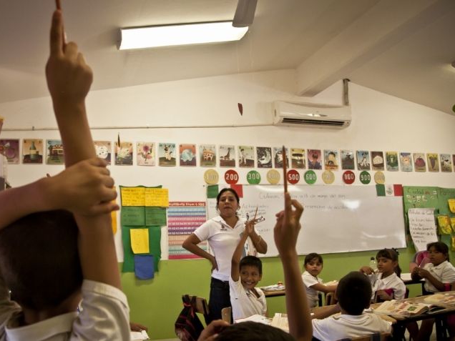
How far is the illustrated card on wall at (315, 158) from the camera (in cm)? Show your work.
Endpoints: (314, 149), (314, 169)
Actual span ≈ 27.0 cm
Span in the image = 169 - 149 = 20 px
Focal length ≈ 420 px
Depth = focal length · actual span / span in the image = 420 · 27.0 / 20 = 567.0 cm
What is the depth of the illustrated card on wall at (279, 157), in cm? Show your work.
Endpoints: (280, 147), (280, 168)
Actual span ≈ 26.7 cm
Span in the image = 168 - 147 = 21 px
Depth = focal length · actual span / span in the image = 420 · 26.7 / 21 = 534.0 cm
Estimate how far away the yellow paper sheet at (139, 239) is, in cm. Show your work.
Endpoints: (139, 228), (139, 254)
Actual span ≈ 29.0 cm
Span in the image = 254 - 228 = 26 px
Depth = focal length · actual span / span in the image = 420 · 29.0 / 26 = 468.5 cm
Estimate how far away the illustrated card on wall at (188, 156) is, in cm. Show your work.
Endpoints: (187, 144), (187, 166)
Actual span ≈ 26.9 cm
Span in the image = 166 - 144 = 22 px
Depth = focal length · actual span / span in the image = 420 · 26.9 / 22 = 513.5 cm
